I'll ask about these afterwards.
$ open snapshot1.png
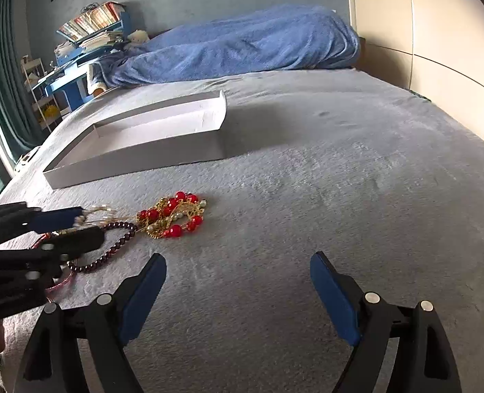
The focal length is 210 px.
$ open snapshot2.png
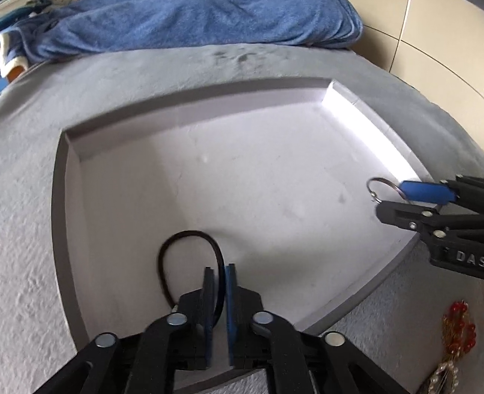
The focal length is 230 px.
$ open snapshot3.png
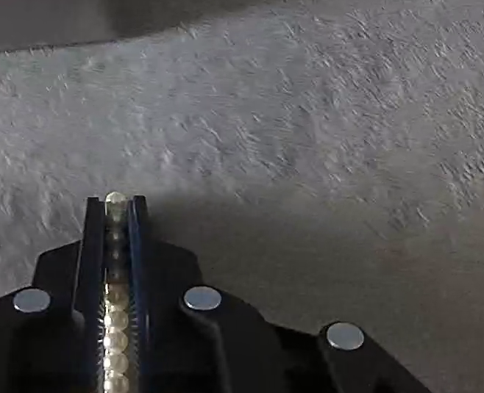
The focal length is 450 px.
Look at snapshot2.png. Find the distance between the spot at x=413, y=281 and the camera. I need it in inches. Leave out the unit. 5.4
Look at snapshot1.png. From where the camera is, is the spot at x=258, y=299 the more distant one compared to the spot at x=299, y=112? Nope.
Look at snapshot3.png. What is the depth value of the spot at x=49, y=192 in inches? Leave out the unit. 5.0
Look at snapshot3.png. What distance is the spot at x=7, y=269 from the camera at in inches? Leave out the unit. 4.5
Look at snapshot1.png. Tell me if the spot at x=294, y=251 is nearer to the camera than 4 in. Nope.
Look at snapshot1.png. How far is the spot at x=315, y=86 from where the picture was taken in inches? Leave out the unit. 20.0
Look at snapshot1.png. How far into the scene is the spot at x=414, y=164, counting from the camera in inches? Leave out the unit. 7.9
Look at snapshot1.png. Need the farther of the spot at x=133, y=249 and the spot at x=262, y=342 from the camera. spot at x=133, y=249
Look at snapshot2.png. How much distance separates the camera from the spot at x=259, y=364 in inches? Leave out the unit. 2.4
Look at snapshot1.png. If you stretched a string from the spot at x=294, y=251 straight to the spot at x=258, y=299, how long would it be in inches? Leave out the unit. 1.7
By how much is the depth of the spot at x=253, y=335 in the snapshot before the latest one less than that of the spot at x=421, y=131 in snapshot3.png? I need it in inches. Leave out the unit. 3.0
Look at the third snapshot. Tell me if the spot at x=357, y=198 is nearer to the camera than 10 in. Yep.
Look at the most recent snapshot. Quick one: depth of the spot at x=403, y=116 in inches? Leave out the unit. 5.8
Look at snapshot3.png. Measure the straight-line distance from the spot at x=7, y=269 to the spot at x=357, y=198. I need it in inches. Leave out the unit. 4.0
